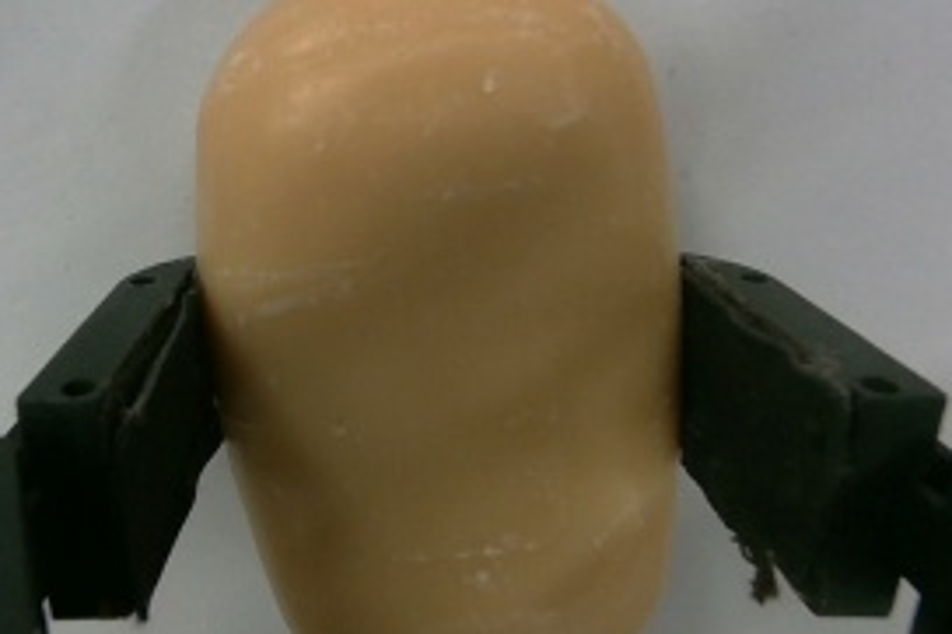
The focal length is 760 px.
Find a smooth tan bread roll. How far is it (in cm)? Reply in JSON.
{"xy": [435, 243], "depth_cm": 7.7}
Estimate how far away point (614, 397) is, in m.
0.084
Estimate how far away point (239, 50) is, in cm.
8.3
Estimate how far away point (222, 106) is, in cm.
8.2
